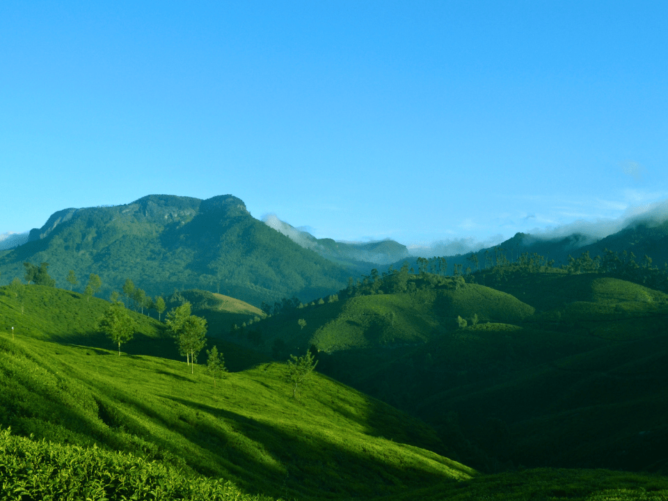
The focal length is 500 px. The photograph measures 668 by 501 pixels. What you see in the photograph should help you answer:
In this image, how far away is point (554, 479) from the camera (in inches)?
2060

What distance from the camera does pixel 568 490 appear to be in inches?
1660

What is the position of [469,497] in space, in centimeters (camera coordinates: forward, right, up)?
(4373, 1189, -2161)

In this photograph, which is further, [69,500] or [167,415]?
[167,415]

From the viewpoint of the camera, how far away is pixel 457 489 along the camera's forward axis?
49.8 m

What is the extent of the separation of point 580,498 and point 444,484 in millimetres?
20359

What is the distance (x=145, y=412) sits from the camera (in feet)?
181

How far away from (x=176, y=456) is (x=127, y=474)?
26.1 meters

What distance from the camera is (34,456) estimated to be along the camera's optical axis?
18.9 meters

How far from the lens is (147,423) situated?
163 ft

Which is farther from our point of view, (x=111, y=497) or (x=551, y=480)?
(x=551, y=480)

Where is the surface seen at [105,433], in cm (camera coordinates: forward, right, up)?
(4156, -1896, -1520)

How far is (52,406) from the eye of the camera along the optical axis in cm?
4212

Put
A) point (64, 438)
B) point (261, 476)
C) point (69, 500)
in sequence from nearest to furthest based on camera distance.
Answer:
point (69, 500) < point (64, 438) < point (261, 476)

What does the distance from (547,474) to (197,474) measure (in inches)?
1581

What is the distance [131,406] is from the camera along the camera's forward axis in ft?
181

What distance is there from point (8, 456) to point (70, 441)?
21.4 m

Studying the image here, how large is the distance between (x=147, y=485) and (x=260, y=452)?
42.4 m

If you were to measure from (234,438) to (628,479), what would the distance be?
4256 cm

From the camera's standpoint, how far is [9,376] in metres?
43.8

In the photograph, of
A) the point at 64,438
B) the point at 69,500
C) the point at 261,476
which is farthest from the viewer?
the point at 261,476

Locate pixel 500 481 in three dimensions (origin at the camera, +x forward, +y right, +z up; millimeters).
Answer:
(52287, 17516, -24175)

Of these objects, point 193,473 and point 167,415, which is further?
point 167,415
